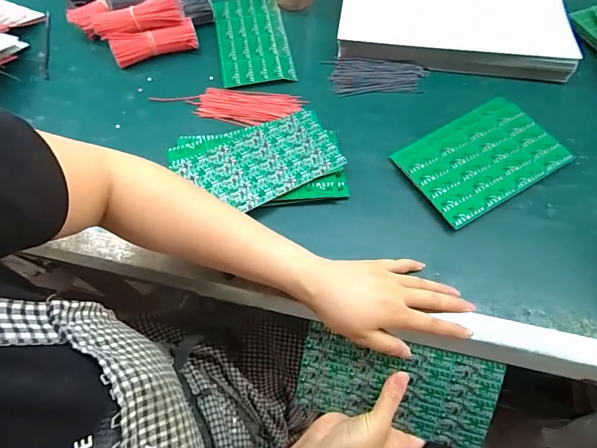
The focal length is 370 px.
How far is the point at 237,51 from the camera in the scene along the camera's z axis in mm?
559

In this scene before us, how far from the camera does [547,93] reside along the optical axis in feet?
1.700

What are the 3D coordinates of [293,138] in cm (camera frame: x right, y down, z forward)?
(-0.6, -10.6, 46.3)

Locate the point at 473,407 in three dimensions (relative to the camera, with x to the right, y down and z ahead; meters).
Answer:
(0.172, 0.180, 0.366)

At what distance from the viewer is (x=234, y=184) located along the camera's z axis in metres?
0.432

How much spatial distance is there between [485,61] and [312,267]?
1.304ft

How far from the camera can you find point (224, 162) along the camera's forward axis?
1.462 feet

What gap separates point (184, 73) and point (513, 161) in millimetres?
460

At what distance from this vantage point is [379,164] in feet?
1.527

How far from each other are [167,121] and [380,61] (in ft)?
1.019

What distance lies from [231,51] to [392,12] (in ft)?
1.058

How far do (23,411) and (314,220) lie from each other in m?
0.316

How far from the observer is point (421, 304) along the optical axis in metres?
0.359

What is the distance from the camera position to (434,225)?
42.8cm

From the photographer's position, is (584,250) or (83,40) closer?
(584,250)

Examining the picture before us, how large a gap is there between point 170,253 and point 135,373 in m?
0.130

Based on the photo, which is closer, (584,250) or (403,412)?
(403,412)

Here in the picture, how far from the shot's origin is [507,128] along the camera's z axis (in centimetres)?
47.6

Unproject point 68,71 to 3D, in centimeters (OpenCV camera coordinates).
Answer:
(-33.1, -21.9, 53.6)

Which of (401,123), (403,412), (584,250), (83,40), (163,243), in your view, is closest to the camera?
(163,243)

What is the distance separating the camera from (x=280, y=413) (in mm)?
488

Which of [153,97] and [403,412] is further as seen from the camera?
[153,97]

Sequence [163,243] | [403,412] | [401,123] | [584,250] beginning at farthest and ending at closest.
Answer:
[401,123] → [584,250] → [403,412] → [163,243]
